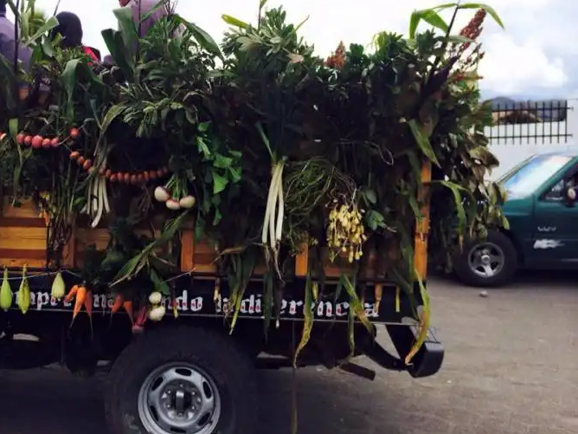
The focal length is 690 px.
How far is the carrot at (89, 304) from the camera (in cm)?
368.6
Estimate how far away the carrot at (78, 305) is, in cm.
361.7
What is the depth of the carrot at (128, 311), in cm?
363.5
